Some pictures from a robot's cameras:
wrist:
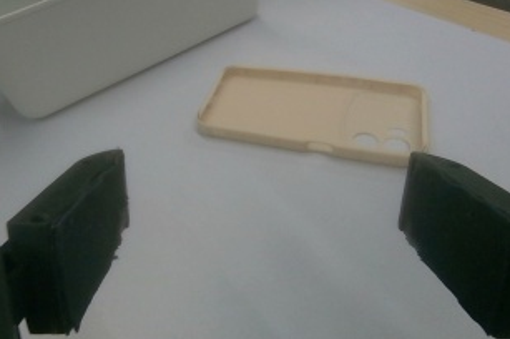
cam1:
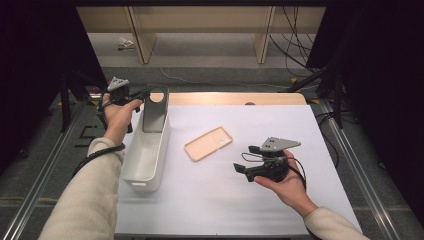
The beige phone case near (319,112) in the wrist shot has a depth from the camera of 11.3 in.
